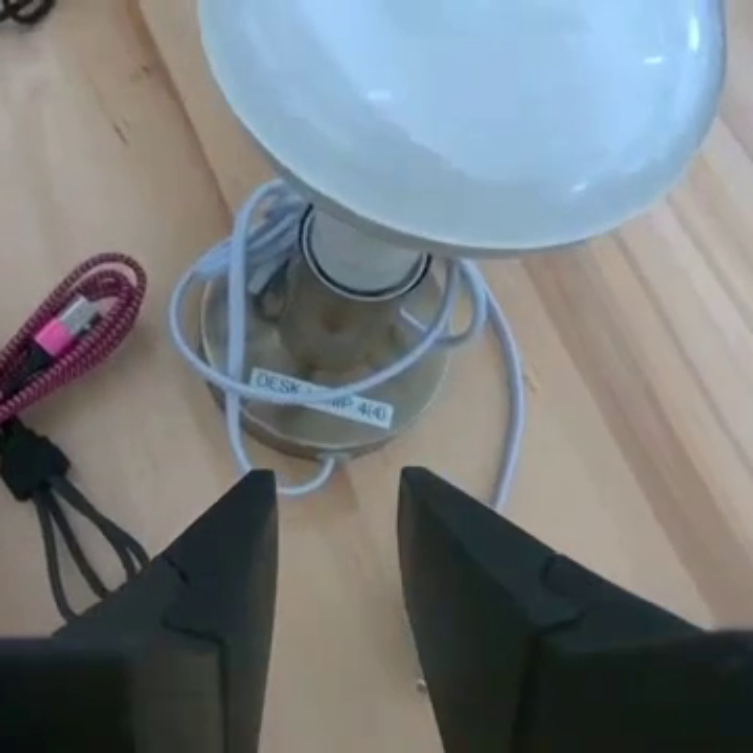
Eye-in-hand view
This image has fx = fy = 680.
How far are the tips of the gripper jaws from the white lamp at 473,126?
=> Estimated at 6.2 cm.
